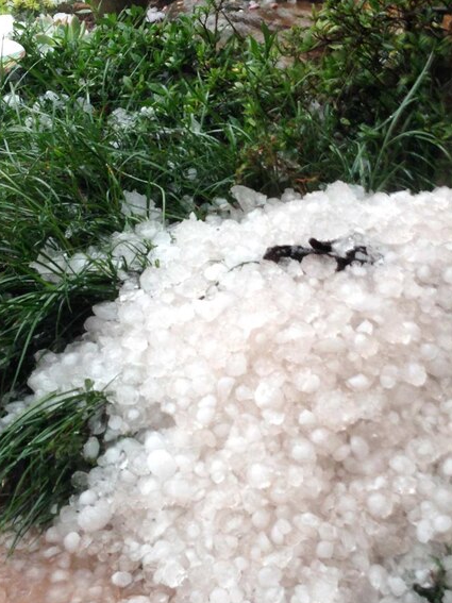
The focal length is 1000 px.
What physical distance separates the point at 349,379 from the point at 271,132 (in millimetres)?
889

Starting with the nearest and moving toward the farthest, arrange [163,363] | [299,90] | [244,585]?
[244,585] < [163,363] < [299,90]

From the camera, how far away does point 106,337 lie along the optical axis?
2187mm

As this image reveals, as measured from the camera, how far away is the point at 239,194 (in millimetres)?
2433

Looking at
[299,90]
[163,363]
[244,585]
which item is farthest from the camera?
[299,90]

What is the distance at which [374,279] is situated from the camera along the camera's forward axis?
2.06 metres

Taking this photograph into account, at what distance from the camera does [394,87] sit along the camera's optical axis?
8.40 ft

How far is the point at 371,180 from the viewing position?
7.86 ft

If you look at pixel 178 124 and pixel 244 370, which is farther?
pixel 178 124

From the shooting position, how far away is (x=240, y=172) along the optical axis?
8.05ft

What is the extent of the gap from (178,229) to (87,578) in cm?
87

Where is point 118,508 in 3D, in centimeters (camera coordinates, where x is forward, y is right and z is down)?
(191, -20, 38)

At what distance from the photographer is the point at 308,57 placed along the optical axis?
111 inches

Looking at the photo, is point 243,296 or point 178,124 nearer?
point 243,296

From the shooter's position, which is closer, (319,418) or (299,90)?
(319,418)

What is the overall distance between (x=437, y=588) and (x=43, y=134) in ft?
5.19

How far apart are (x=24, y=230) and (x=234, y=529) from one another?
94 cm

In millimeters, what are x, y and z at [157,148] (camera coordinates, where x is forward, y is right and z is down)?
(2644, -180, -406)

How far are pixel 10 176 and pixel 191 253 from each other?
0.54 m

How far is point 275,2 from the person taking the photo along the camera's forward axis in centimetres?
360

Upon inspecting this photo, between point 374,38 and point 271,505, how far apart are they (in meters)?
1.30

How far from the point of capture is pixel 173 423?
2021mm

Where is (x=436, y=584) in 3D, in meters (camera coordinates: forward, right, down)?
(1.66, 0.34, 0.46)
